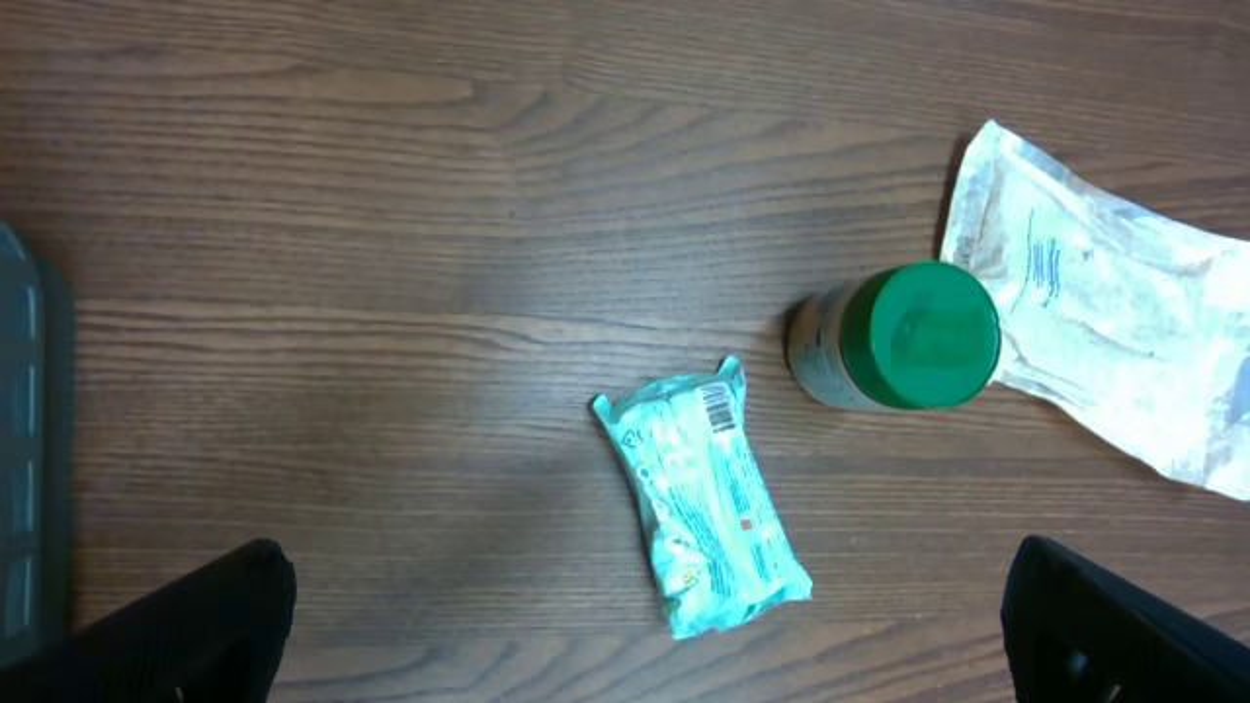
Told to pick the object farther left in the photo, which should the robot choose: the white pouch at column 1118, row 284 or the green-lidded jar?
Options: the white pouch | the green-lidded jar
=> the green-lidded jar
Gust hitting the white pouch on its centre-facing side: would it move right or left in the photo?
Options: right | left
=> right
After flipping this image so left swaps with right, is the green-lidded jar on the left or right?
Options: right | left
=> left
